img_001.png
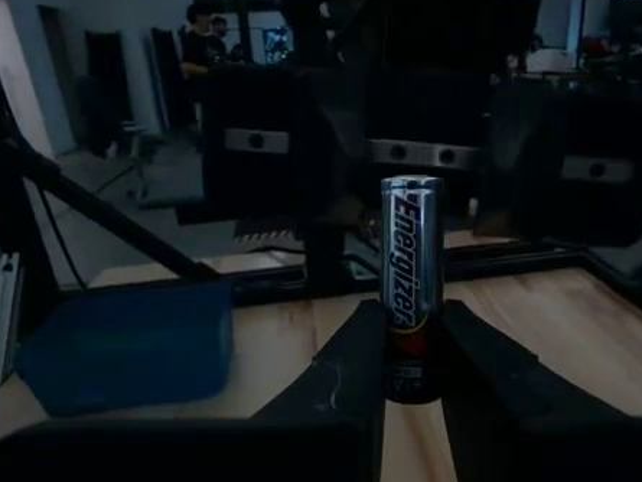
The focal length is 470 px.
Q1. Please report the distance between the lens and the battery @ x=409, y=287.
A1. 10.0 cm

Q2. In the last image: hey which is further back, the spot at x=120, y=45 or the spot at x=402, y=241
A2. the spot at x=120, y=45

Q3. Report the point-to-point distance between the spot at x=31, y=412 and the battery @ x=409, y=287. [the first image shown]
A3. 51.1 cm

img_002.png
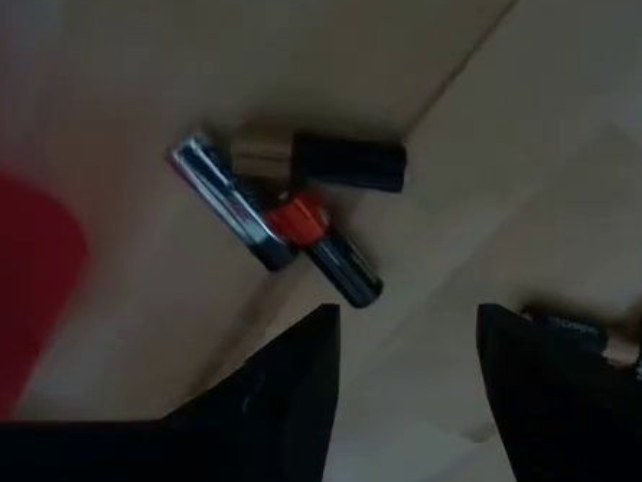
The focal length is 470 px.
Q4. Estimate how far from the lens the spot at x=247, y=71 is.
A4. 12.8 cm

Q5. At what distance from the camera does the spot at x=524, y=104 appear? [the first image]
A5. 16.6 cm

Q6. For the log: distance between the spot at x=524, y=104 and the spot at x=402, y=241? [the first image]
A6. 10.0 cm

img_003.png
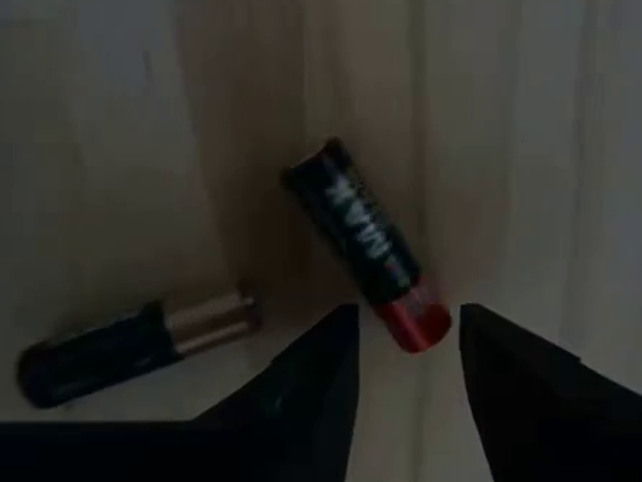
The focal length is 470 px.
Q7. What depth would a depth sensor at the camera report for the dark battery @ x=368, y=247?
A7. 9.5 cm

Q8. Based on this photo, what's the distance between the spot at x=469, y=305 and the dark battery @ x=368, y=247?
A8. 2.9 cm

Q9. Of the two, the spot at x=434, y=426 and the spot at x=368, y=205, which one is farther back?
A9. the spot at x=434, y=426

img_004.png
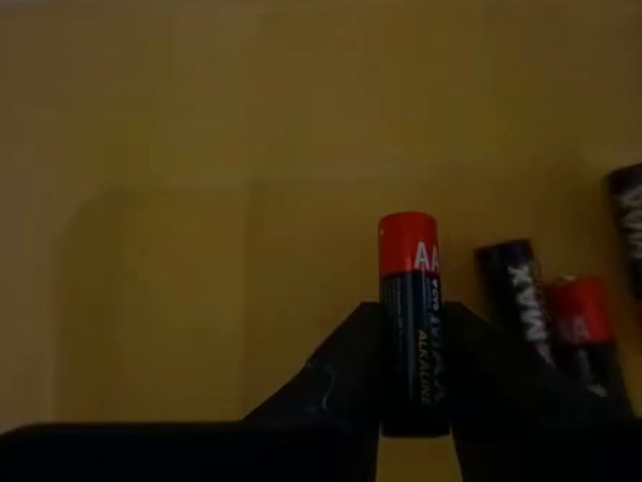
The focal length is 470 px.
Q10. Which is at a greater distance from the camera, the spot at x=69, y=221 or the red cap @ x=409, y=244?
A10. the spot at x=69, y=221

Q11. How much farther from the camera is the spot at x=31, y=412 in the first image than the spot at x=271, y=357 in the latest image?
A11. 35.6 cm

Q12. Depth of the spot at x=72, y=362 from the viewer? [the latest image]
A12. 12.6 cm

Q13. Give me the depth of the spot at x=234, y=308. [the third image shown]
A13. 10.3 cm

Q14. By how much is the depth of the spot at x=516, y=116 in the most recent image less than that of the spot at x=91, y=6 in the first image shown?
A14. 456.0 cm

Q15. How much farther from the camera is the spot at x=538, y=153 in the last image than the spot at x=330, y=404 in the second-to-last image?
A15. 5.7 cm

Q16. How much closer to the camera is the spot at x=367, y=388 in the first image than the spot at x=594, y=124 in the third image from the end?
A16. 6.7 cm

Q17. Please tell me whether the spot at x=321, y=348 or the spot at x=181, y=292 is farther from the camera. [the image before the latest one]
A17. the spot at x=181, y=292

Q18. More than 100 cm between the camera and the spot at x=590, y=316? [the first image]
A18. nope

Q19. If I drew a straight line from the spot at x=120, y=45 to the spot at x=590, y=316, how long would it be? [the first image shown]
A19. 516.1 cm

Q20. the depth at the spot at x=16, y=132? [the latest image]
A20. 13.4 cm

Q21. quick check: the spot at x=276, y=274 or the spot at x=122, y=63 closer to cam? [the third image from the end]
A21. the spot at x=122, y=63

